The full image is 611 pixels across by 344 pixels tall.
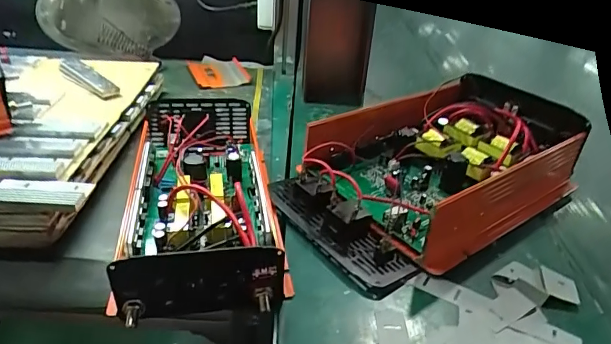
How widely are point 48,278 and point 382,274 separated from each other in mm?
305

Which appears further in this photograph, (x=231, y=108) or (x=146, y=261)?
(x=231, y=108)

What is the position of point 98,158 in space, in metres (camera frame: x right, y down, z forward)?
(-0.233, -0.015, 0.519)

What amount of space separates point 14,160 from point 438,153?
46.7 centimetres

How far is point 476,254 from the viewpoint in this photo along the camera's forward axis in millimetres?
458

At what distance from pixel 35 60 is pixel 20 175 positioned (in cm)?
32.7

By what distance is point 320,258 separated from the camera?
448 mm

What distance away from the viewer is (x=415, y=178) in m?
0.53

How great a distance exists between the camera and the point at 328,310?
39.4cm

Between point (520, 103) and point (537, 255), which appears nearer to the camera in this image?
point (537, 255)

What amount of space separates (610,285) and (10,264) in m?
0.57

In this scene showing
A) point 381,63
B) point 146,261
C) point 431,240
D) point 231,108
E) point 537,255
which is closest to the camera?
point 146,261

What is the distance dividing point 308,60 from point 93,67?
0.36m

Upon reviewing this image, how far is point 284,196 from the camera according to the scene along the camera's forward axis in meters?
0.50

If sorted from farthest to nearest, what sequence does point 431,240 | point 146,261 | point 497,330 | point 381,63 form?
point 381,63, point 431,240, point 497,330, point 146,261

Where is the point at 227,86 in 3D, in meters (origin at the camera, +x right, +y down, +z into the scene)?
(-0.128, -0.140, 0.749)

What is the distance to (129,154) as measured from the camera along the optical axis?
58.4cm

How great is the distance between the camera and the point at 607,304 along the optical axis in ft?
1.39

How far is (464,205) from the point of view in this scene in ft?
1.43

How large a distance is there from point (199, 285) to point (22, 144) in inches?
10.81

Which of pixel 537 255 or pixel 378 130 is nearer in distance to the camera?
pixel 537 255

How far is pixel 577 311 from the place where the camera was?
1.314ft

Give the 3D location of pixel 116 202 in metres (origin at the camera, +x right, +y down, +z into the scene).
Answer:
(-0.211, 0.034, 0.512)
